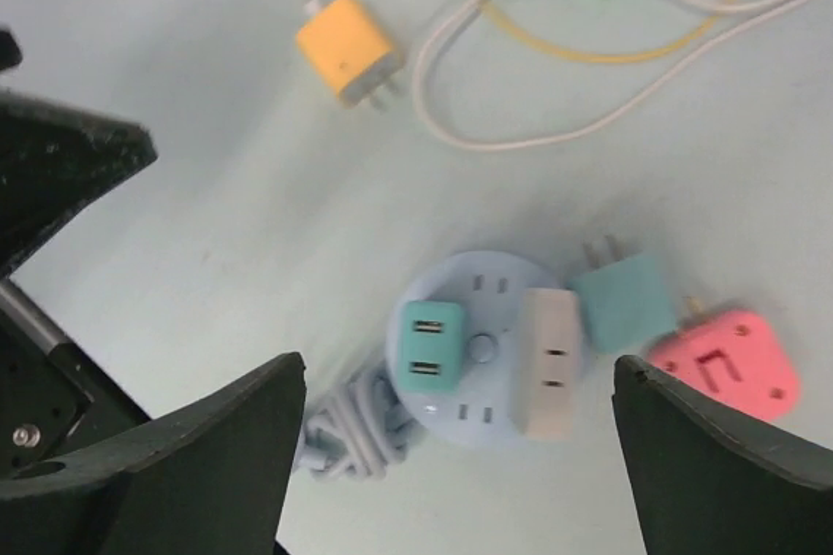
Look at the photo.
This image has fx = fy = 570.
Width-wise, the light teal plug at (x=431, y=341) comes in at 2.8 cm.
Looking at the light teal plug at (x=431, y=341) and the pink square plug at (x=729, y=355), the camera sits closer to the light teal plug.
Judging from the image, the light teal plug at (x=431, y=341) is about 3.9 cm long.
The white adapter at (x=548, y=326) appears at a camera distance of 23.1 cm.
